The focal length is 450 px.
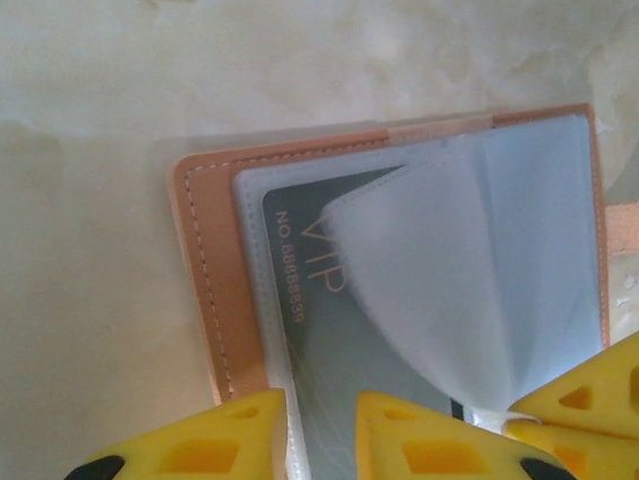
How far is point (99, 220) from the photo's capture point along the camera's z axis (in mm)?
87

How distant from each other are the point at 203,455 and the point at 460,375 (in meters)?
0.087

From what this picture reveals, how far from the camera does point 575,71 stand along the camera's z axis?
6.54 inches

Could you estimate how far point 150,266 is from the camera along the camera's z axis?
93 mm

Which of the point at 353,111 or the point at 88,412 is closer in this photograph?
the point at 88,412

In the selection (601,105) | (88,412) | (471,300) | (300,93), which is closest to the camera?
(88,412)

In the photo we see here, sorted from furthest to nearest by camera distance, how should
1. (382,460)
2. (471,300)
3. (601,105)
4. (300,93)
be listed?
(601,105) > (471,300) > (300,93) > (382,460)

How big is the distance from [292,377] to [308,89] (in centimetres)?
6.9

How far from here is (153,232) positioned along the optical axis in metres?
0.093

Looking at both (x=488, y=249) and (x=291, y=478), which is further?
(x=488, y=249)

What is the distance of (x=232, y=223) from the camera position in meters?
0.099

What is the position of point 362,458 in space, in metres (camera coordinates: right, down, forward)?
(0.008, 0.041, 0.084)

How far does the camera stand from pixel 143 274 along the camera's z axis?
0.302 feet

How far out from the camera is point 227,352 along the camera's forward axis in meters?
0.100

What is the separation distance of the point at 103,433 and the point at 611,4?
22.3 centimetres

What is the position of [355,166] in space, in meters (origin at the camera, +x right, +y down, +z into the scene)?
(0.009, -0.019, 0.114)

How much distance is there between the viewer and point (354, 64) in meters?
0.116

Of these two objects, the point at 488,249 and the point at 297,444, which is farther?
the point at 488,249

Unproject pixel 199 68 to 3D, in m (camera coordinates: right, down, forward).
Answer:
(-0.026, -0.037, 0.096)

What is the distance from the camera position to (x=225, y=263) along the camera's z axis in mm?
99

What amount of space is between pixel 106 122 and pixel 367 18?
71 mm

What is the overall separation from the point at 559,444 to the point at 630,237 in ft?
0.476

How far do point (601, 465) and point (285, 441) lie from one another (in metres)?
0.060
